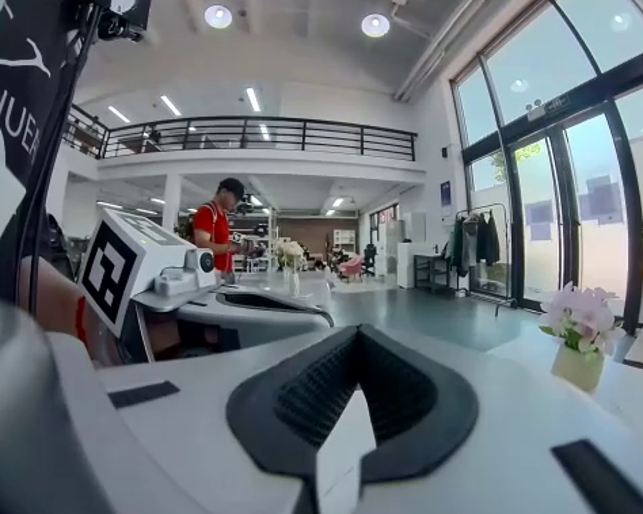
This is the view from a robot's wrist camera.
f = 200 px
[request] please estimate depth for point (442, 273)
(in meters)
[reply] 3.29 m.
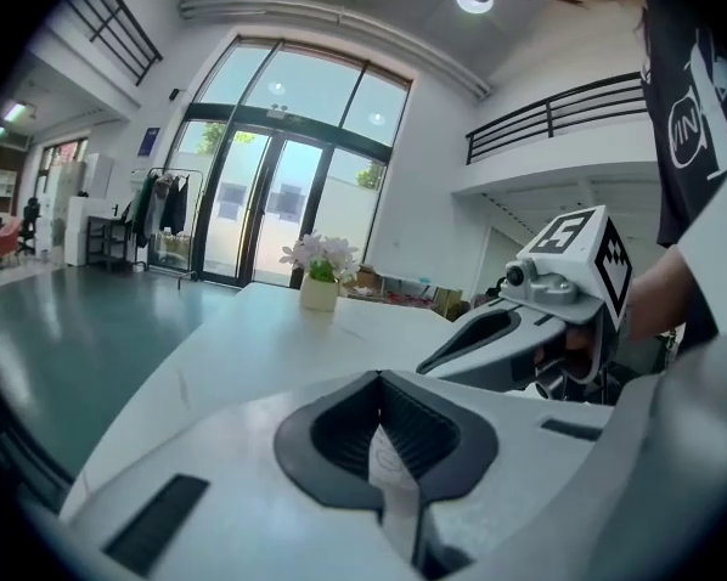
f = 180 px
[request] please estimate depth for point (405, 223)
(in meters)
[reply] 2.72 m.
